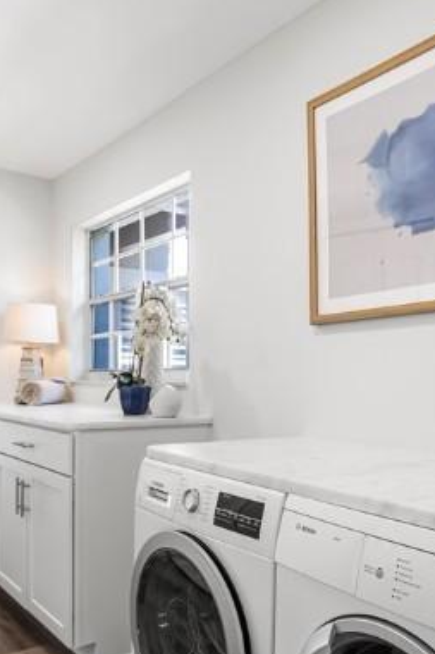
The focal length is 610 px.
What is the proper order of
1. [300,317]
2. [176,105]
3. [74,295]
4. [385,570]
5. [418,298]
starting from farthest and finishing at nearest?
[74,295]
[176,105]
[300,317]
[418,298]
[385,570]

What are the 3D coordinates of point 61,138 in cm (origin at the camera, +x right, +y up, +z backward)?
(-88, 105, -361)

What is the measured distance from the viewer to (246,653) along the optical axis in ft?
4.12

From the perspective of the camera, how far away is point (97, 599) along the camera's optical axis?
2274 mm

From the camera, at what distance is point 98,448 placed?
232 cm

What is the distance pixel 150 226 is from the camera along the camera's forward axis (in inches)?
136

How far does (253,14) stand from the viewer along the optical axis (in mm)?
2369

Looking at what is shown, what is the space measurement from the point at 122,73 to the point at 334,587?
246cm

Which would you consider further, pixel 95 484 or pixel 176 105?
pixel 176 105

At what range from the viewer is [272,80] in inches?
96.9

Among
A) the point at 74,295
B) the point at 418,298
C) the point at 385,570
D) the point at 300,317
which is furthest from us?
the point at 74,295

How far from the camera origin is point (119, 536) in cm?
234

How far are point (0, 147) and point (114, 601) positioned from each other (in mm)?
2707

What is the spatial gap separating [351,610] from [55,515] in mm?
1628

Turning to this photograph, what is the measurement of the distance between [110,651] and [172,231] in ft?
6.57

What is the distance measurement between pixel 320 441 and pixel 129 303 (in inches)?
75.7

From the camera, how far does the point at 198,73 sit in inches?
111

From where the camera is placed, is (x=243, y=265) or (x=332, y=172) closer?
(x=332, y=172)

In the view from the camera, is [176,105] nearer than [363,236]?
No

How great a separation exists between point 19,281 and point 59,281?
0.83 ft

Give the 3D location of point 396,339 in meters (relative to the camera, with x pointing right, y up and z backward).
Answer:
(0.56, -0.05, -1.89)

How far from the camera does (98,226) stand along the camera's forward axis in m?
3.93

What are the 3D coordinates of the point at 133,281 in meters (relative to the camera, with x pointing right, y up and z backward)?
(-0.49, 0.25, -3.63)
